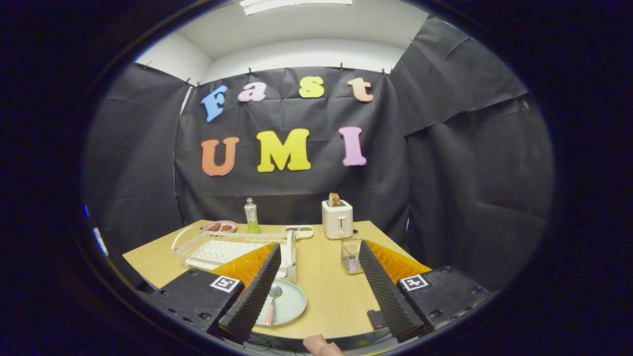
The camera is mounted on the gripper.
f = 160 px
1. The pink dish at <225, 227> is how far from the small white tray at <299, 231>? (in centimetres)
Approximately 43.8 centimetres.
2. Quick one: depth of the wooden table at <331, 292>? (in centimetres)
Maybe 31.1 centimetres.
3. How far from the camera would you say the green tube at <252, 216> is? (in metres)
I'd say 0.732 metres.
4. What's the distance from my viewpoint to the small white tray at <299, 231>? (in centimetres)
Approximately 76.1 centimetres.
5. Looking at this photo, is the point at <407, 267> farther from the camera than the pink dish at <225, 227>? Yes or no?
no
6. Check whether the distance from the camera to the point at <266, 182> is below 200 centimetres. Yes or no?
yes
